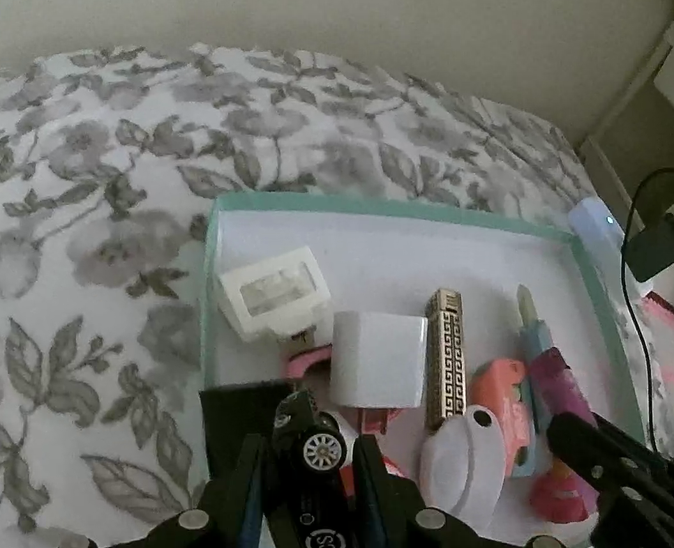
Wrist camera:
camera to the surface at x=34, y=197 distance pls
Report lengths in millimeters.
224 millimeters.
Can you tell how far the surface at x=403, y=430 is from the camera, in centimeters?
19.8 centimeters.
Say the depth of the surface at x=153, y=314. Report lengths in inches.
8.0 inches.
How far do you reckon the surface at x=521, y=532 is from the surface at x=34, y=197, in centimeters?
40.3 centimeters.
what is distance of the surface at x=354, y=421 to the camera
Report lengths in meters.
0.177 meters.
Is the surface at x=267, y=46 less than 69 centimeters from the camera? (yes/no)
Yes.
